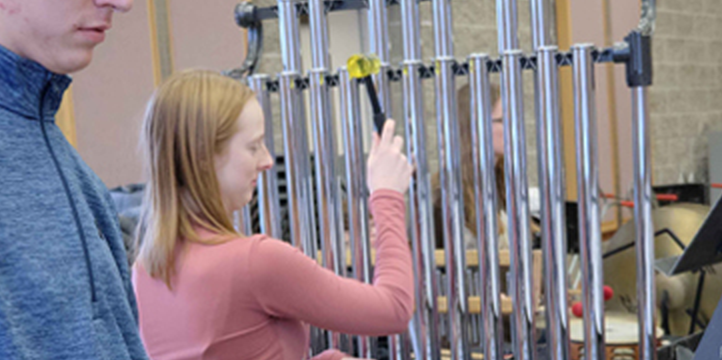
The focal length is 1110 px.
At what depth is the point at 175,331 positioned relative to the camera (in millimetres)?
1717

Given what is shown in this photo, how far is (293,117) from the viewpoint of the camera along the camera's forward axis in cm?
210

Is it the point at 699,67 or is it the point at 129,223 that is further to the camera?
the point at 699,67

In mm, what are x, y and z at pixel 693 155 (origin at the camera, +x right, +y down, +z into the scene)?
(2371, -174, 8005)

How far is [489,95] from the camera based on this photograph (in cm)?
195

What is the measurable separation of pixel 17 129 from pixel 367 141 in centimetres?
114

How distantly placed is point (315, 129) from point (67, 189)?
1089 mm

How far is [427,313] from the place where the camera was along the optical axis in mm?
2017

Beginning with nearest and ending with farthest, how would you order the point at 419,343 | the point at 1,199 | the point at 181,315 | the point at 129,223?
the point at 1,199 < the point at 181,315 < the point at 419,343 < the point at 129,223

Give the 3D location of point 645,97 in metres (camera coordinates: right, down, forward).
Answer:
(0.46, -0.13, 1.83)

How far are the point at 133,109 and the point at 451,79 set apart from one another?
2.45 metres

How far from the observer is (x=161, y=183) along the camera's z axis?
68.6 inches

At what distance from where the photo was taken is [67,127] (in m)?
3.92

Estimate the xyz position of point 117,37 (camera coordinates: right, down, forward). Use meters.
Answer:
(-0.91, -0.53, 4.16)

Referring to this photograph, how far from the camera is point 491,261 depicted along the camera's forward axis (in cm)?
194

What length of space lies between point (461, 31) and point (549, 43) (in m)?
4.18

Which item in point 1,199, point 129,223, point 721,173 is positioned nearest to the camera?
point 1,199

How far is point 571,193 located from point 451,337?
4877 mm

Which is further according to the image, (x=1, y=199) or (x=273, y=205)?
(x=273, y=205)

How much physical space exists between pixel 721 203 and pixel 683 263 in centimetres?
15

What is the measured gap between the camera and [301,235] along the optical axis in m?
2.13

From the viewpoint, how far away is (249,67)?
2259 millimetres

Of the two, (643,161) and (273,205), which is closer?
(643,161)
